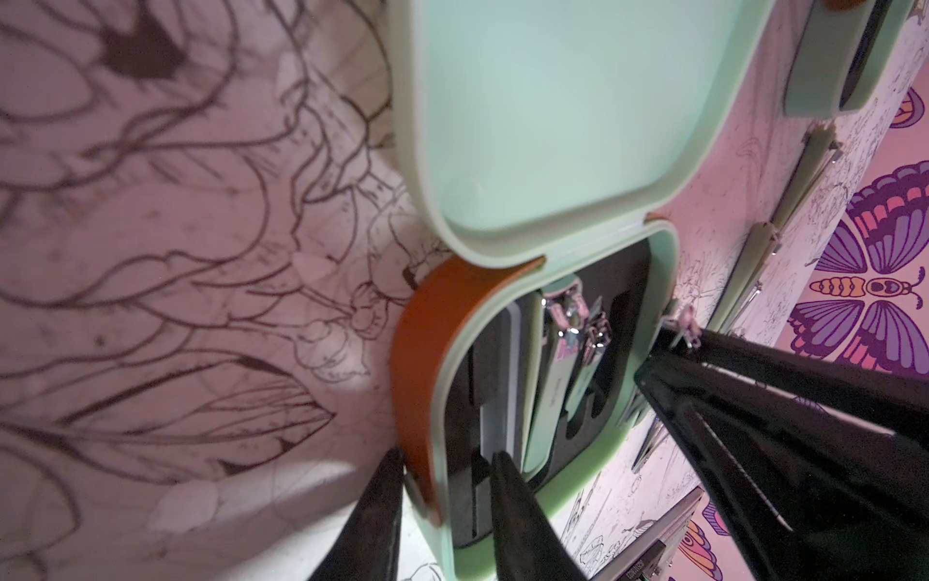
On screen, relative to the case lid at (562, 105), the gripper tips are lower.
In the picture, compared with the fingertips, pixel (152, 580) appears lower.
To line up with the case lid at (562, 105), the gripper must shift right.
